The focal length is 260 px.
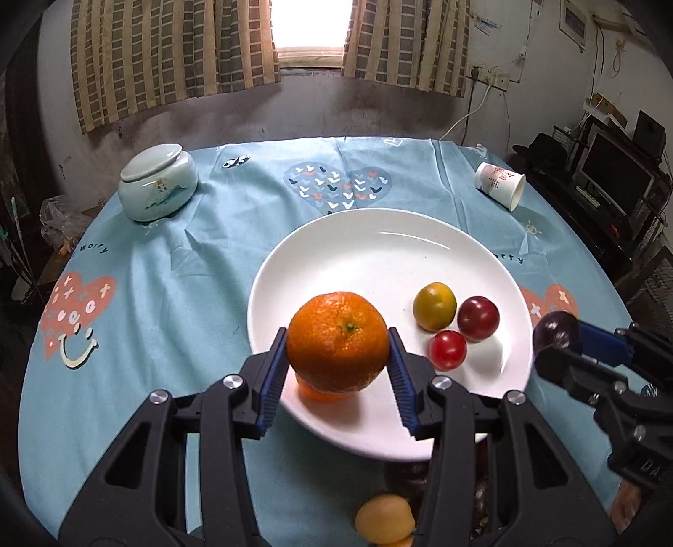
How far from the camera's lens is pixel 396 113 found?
34.70 inches

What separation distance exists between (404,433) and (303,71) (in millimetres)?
1007

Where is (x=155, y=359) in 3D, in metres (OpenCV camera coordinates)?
(-0.162, 0.084, 0.180)

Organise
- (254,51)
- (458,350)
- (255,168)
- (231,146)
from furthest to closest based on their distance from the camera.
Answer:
1. (254,51)
2. (231,146)
3. (255,168)
4. (458,350)

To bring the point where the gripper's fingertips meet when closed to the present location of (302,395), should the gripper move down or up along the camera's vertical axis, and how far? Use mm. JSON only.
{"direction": "down", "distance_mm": 52}

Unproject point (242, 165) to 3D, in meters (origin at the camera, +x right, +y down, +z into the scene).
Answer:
(-0.159, -0.171, 0.395)

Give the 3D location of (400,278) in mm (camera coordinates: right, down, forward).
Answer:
(65, 12, 259)

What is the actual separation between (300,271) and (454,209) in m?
0.249

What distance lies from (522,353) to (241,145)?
0.574m

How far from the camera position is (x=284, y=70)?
710 millimetres

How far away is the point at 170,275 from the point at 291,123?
837mm

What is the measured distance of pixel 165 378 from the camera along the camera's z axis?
171 millimetres

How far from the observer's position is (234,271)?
24.8 cm

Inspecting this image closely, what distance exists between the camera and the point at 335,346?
0.306ft

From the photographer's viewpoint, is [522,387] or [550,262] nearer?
[522,387]

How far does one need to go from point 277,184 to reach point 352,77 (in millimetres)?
595

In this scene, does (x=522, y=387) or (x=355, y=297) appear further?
(x=522, y=387)

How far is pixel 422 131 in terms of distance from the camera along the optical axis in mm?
945

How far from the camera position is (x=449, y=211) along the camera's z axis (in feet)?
1.135

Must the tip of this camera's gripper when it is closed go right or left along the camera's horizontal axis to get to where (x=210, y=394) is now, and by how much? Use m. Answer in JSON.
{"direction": "left", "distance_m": 0.039}

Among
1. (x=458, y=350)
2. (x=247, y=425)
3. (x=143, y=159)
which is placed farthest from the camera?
(x=143, y=159)

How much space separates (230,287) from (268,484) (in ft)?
0.597

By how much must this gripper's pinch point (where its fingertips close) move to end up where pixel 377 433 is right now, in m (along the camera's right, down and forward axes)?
(0.029, 0.079, 0.018)

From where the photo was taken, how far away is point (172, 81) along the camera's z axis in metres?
0.546

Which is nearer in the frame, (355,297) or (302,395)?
(355,297)

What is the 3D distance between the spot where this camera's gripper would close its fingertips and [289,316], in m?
0.096

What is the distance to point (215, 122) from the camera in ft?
2.626
